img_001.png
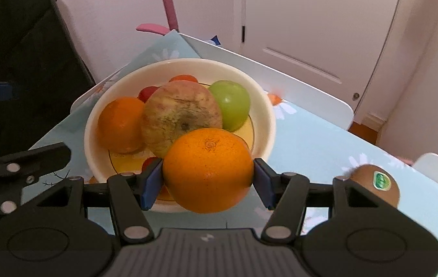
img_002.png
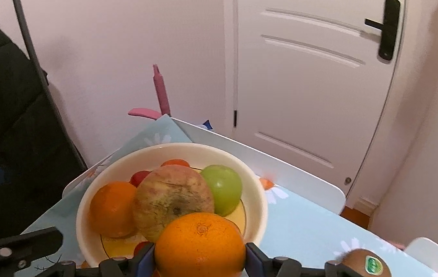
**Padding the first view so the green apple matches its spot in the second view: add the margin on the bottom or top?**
top

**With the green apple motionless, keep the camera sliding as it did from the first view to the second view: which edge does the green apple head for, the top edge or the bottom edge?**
the bottom edge

